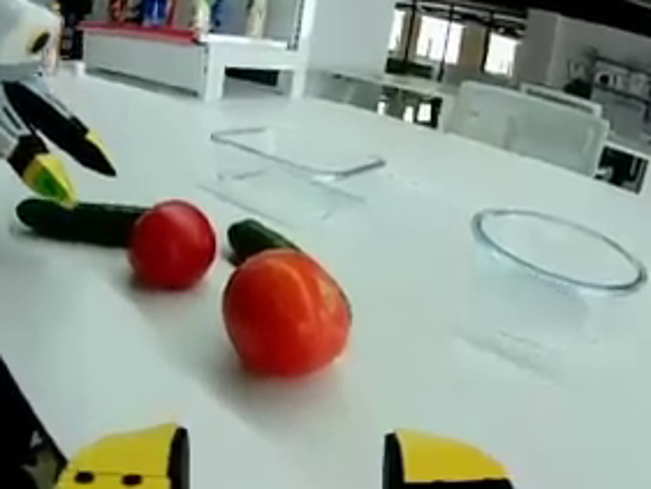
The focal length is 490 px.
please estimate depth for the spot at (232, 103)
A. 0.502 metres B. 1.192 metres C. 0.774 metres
B
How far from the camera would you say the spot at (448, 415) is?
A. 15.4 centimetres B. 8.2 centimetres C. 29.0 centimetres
C
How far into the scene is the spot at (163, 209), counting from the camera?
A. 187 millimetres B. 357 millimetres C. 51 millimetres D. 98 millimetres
B
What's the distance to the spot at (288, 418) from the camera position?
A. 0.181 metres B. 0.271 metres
B
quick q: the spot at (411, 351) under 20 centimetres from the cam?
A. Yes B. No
B
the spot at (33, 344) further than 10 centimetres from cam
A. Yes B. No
A
